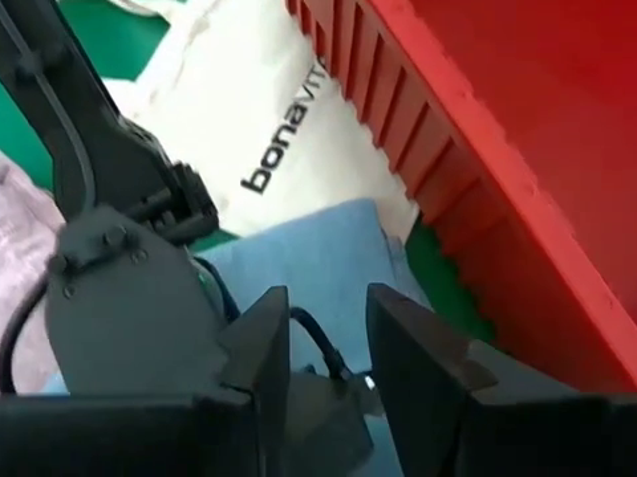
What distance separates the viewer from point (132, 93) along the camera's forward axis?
471mm

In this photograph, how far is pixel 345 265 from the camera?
0.408 meters

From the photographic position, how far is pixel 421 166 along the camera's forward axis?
1.231 feet

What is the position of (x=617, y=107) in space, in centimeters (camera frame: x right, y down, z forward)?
(31.6, -13.9, 48.4)

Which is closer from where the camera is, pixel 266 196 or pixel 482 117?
pixel 482 117

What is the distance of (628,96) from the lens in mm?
489

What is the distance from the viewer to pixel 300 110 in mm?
471

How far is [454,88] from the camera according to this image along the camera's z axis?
0.880ft

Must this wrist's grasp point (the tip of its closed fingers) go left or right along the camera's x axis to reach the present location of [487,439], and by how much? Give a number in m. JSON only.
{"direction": "right", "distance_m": 0.021}

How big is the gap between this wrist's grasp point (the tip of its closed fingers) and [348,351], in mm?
292

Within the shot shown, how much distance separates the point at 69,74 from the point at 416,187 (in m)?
0.296

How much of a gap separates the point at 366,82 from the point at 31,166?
0.371 meters

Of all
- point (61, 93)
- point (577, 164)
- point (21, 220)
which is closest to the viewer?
point (61, 93)

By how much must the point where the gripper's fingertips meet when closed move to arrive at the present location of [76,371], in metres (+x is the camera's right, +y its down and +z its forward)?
(-0.092, 0.031, 0.045)

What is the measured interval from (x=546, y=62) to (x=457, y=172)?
0.281 m

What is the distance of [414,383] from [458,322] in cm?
36.9

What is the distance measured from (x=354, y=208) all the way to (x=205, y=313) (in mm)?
278

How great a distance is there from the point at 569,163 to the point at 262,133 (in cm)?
32.0

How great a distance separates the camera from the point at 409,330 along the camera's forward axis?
0.274 ft

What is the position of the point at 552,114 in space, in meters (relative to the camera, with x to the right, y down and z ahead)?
(0.248, -0.132, 0.480)

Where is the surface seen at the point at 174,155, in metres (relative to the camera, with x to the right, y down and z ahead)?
(-0.155, -0.089, 0.453)

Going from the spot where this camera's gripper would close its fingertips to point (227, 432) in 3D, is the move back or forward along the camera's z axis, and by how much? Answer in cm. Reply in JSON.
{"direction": "back", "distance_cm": 6.1}

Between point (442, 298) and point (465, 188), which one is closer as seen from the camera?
point (465, 188)

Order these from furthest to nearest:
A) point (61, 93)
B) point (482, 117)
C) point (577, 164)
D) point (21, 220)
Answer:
1. point (577, 164)
2. point (21, 220)
3. point (482, 117)
4. point (61, 93)

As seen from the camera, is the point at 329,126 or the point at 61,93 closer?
the point at 61,93

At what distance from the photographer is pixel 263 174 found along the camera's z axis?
17.69 inches

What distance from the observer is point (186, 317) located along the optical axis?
0.525 ft
